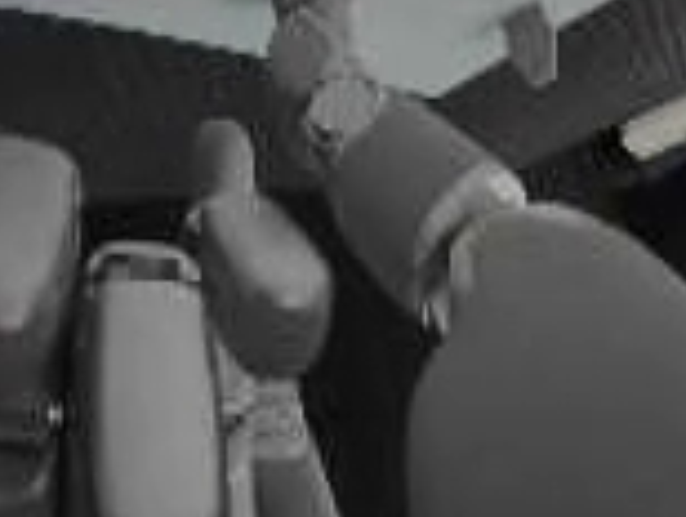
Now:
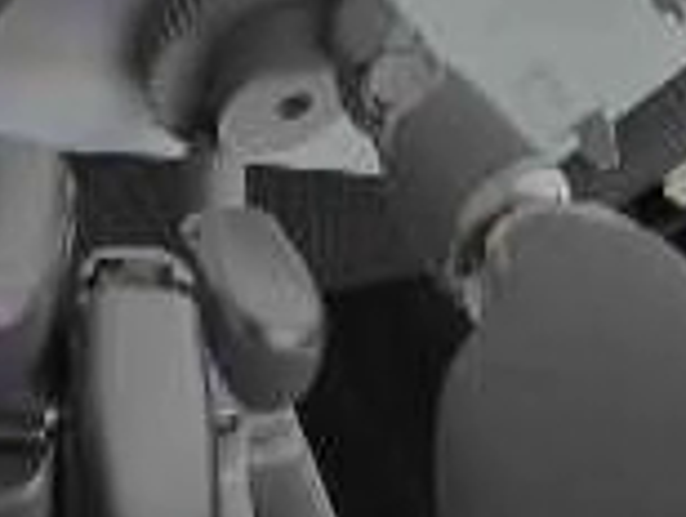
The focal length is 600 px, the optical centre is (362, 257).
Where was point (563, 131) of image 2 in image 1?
[483, 22]
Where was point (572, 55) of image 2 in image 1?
out of view
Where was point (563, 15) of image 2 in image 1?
out of view
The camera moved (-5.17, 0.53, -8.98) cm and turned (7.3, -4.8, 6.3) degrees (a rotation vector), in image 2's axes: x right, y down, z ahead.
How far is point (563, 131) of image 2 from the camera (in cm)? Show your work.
In image 1: (483, 22)
Lens distortion: too large to triangulate
Estimated depth ≈ 32.2 cm
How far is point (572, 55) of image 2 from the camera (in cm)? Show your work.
In image 1: out of view, so can't triangulate
Estimated depth ≈ 23.5 cm
